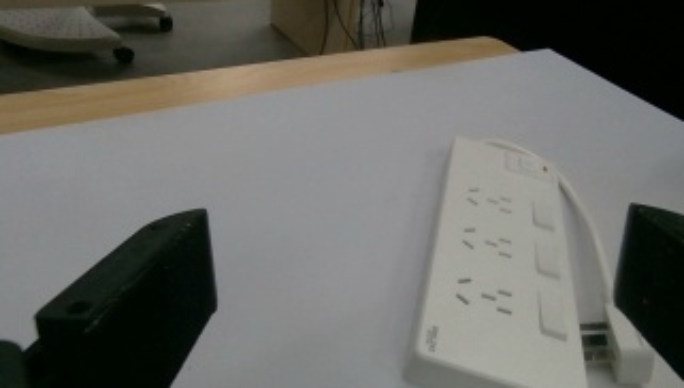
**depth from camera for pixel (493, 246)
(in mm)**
281 millimeters

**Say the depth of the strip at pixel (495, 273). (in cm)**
26.2 centimeters

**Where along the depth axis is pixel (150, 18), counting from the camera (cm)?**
198.3 centimeters

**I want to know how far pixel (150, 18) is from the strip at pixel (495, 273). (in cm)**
208.8 centimeters

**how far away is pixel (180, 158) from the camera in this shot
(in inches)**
13.6 inches

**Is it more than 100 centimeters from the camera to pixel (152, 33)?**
yes

